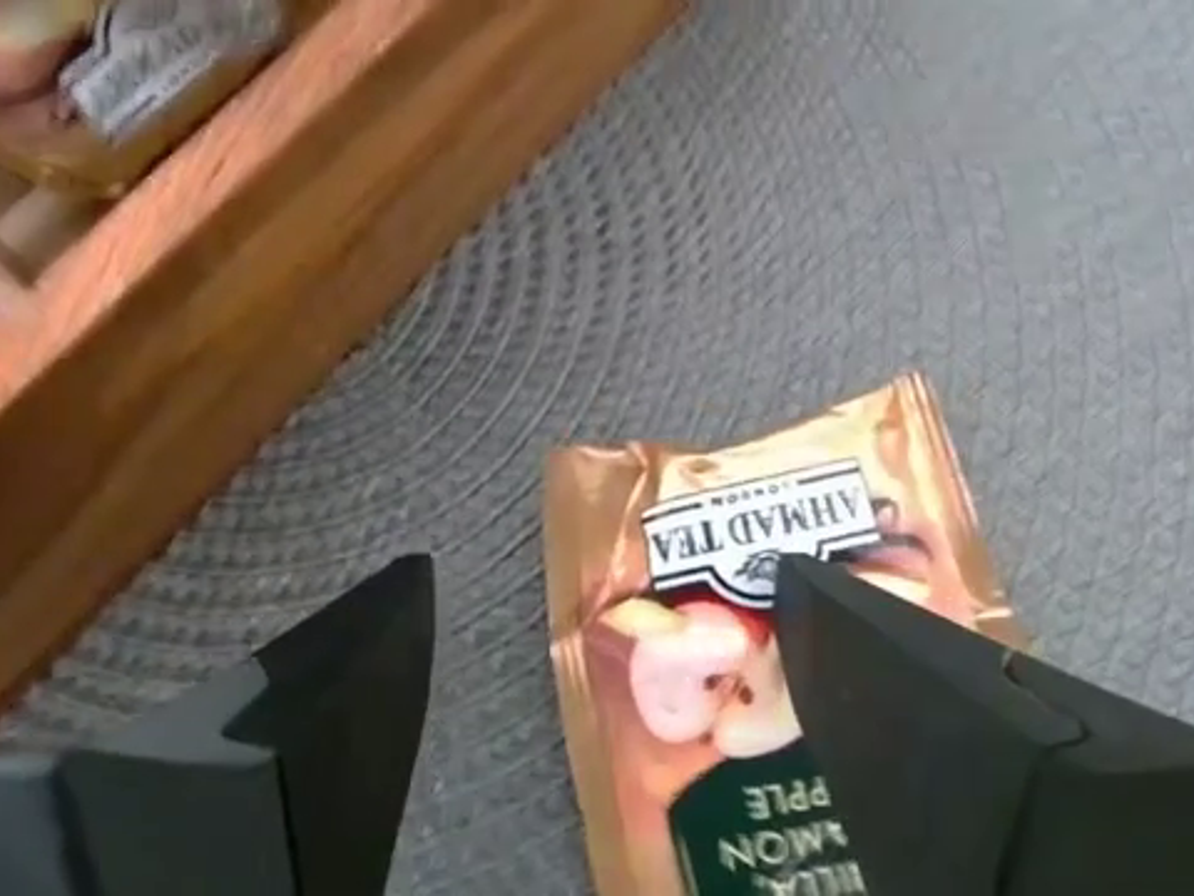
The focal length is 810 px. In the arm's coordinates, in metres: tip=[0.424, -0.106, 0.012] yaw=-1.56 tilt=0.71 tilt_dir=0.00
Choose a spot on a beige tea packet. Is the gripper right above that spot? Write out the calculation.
Beige tea packet: pixel (779, 561)
Where the gripper would land: (607, 603)
Gap right in the picture ≈ 0.021 m
Gap up in the picture ≈ 0.003 m
Picture right, in the arm's axes = (cos(yaw), sin(yaw)) = (cos(-1.56), sin(-1.56)) = (0.011, -1.000)
Picture up, in the arm's axes = (-sin(yaw), cos(yaw)) = (1.000, 0.011)
Move = gap right · picture right + gap up · picture up = 0.021 · (0.011, -1.000) + 0.003 · (1.000, 0.011) = (0.003, -0.021) m
Goal = tip + move = (0.424, -0.106) + (0.003, -0.021) = (0.427, -0.127) m
Length of the move = √(0.003² + (-0.021)²) = 0.021 m
Lined up (within 0.02 m)? 0.021 ≥ 0.02, so no
